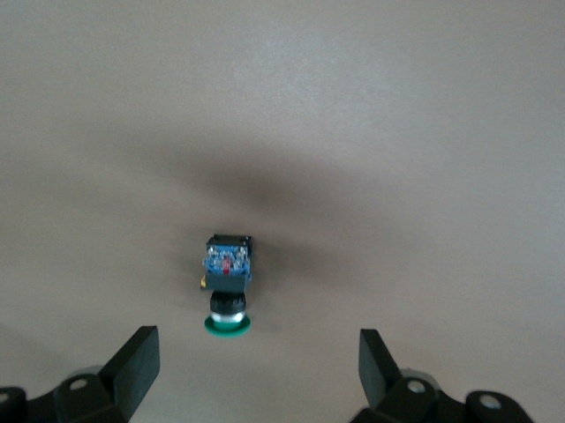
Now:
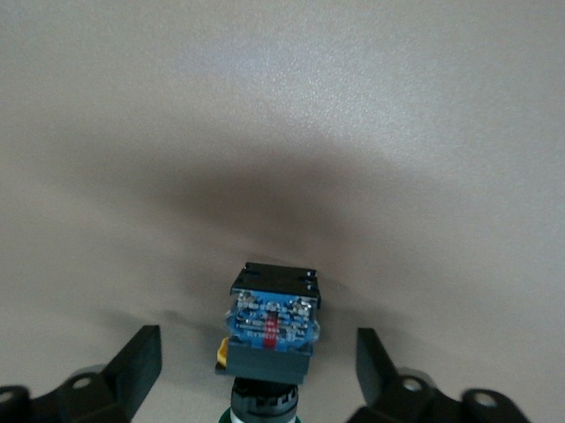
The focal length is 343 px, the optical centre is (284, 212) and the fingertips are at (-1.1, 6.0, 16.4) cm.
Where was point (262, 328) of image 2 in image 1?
[222, 264]
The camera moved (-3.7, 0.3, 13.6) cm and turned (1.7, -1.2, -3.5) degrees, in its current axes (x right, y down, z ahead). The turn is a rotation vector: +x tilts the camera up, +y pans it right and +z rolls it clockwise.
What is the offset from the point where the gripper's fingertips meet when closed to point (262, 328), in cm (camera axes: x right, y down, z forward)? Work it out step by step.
In image 1: (222, 264)
Lens distortion: small
With the camera's turn undone = (222, 264) rotated by (-1.7, 1.2, 3.5) degrees = (226, 271)
Shift in y = 271 - 328 = -57 px
Pixels from centre = 271 - 212 = 59 px
Depth = (focal length × move down - pixels from centre × move ahead) / shift = (343 × 0.3 - 59 × 13.6) / (-57) = (102.9 - 802.4) / (-57) = -699.5 / (-57) = 12.3 cm
Right of the camera = (x - centre x) × depth / focal length = (262 - 284) × 12.3 / 343 = -0.8 cm
Down from the camera = (y - centre y) × depth / focal length = (328 - 212) × 12.3 / 343 = 4.2 cm
From the fingertips = (right, down, depth) - fingertips = (-0.8, 4.2, 12.3) - (-1.1, 6.0, 16.4) = (0.3, -1.8, -4.1) cm
Would the fingertips close on that exact spot? no
